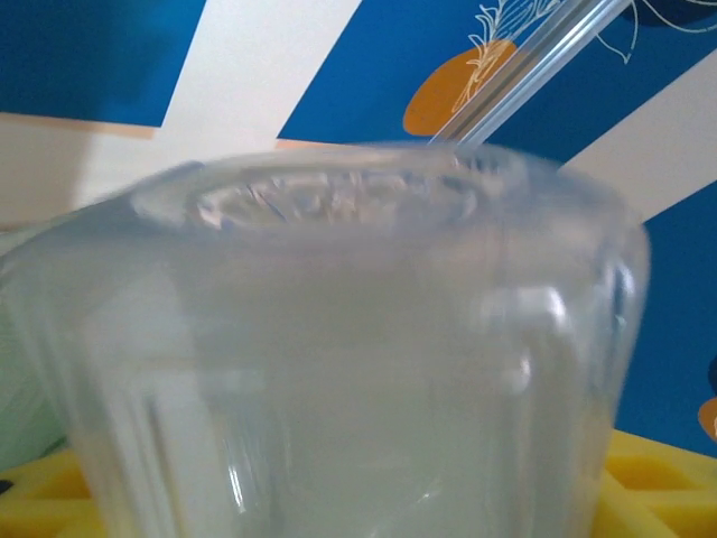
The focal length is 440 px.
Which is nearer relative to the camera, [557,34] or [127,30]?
[127,30]

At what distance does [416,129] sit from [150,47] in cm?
35.5

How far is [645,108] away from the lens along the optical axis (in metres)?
0.481

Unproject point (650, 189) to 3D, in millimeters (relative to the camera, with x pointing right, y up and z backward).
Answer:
(326, 88, -488)

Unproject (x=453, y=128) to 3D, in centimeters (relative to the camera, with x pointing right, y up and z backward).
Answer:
(13.2, 19.6, -61.6)

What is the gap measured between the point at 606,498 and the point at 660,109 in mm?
545

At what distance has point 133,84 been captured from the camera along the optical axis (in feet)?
1.129

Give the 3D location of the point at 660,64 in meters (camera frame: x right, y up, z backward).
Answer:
(0.322, 0.218, -0.466)

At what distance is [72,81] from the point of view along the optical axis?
0.319m

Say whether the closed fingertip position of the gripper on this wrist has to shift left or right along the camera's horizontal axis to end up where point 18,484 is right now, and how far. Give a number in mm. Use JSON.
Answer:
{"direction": "left", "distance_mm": 51}

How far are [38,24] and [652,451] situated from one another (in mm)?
373

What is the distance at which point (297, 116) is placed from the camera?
46.4 cm

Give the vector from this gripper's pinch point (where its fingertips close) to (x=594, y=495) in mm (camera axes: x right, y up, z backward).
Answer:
(32, 3, 31)

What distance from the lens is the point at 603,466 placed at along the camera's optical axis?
0.222ft

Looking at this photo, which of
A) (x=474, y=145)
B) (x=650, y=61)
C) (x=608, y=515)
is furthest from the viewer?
(x=474, y=145)

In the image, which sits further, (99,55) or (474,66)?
(474,66)

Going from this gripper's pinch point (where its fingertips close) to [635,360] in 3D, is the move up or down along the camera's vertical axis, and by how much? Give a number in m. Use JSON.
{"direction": "down", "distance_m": 0.074}

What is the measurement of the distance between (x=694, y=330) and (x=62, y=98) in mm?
637

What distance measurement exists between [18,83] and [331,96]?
265mm

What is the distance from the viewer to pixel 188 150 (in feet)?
1.434

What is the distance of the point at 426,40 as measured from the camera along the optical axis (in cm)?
44.8

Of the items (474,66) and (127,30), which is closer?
(127,30)

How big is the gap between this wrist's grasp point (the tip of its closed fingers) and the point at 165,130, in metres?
0.390

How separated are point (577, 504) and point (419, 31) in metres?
0.455

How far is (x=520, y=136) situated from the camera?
581 mm

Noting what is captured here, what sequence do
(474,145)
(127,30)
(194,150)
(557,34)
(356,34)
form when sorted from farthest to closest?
(474,145)
(557,34)
(194,150)
(356,34)
(127,30)

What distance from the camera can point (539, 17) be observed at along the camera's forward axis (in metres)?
0.494
